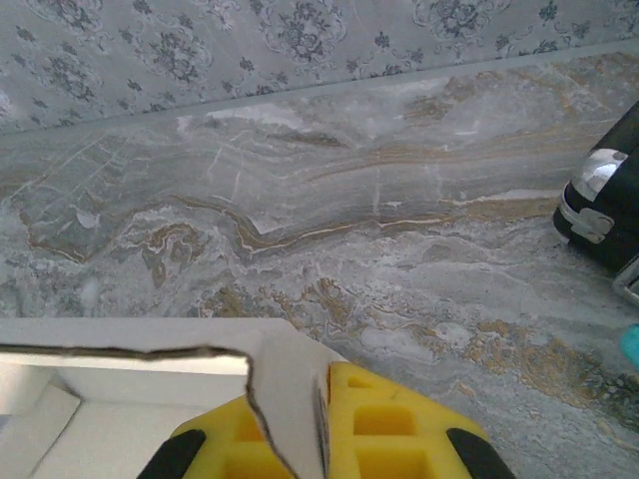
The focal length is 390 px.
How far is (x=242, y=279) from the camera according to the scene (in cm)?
25.1

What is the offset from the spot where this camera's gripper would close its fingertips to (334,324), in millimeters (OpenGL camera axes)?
(7, -13, -128)

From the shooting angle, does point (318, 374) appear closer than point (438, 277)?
Yes

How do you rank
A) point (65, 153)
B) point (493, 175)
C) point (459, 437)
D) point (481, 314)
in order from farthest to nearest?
point (65, 153) > point (493, 175) > point (481, 314) > point (459, 437)

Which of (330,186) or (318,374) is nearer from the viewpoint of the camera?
(318,374)

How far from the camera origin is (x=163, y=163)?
32.4 centimetres

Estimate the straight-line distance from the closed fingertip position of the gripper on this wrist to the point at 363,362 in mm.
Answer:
120

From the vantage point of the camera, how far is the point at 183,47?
0.320m

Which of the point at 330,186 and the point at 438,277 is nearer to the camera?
the point at 438,277

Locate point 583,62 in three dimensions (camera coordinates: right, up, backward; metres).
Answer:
(0.178, 0.120, -0.261)

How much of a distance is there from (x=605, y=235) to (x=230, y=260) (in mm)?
207

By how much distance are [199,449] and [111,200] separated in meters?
0.309

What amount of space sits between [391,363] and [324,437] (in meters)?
0.149

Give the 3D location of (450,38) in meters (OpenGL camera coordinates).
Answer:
(0.098, 0.153, -0.293)

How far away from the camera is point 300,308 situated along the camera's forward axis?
231 millimetres

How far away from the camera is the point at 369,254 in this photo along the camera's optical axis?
23.6cm

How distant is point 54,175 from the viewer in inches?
14.01

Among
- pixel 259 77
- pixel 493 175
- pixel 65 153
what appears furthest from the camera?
pixel 65 153

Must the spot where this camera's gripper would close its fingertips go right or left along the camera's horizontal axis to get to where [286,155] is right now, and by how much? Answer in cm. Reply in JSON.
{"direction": "left", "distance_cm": 2.7}

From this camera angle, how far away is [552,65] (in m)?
0.267

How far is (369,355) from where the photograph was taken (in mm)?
208

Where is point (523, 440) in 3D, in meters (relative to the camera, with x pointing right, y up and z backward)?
(0.091, -0.090, -0.173)

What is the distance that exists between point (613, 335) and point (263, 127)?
0.264 metres

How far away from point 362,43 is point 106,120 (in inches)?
10.58

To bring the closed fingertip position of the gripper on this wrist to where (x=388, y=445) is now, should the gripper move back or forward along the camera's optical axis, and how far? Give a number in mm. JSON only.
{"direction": "back", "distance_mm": 34}

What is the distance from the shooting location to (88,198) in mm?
328

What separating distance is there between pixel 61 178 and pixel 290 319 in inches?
10.64
